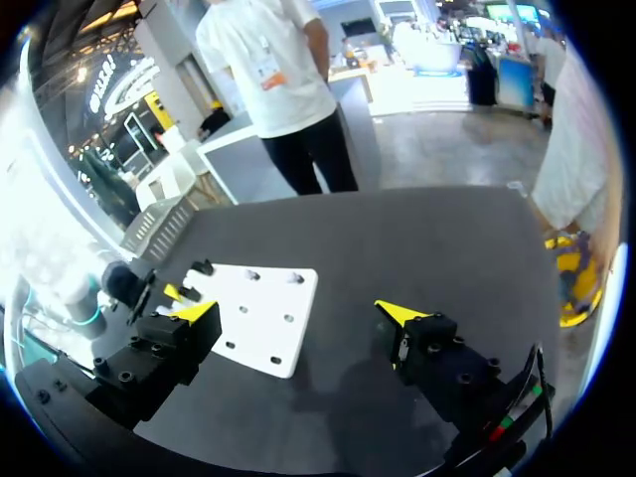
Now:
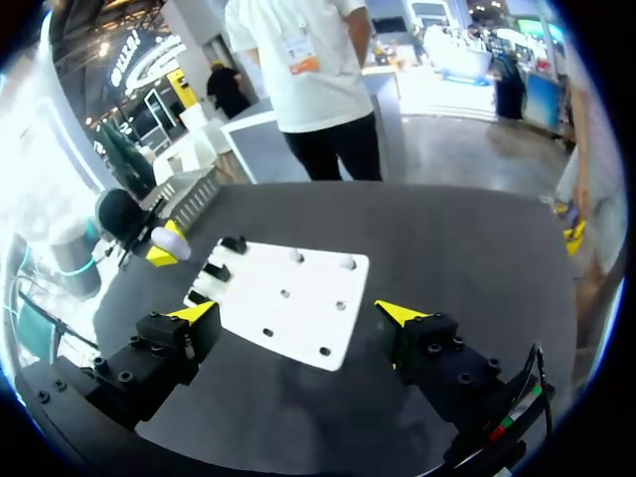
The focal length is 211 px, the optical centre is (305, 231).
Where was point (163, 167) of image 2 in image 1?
[145, 193]
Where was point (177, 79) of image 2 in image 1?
[154, 101]
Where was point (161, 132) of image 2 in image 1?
[142, 156]
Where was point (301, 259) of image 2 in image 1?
[257, 277]
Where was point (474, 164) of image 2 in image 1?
[451, 157]
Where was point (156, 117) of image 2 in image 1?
[137, 141]
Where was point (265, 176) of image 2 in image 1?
[244, 194]
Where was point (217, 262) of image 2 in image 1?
[188, 285]
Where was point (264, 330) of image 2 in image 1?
[227, 343]
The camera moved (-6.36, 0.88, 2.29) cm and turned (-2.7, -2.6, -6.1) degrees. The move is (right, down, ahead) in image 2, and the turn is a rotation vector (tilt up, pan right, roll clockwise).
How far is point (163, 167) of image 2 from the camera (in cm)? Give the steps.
Match in image 1: (145, 193)
Lens distortion: too large to triangulate
Estimated depth: about 158.2 cm
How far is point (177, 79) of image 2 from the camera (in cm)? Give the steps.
Match in image 1: (154, 101)
Lens distortion: too large to triangulate
Estimated depth: about 294.0 cm
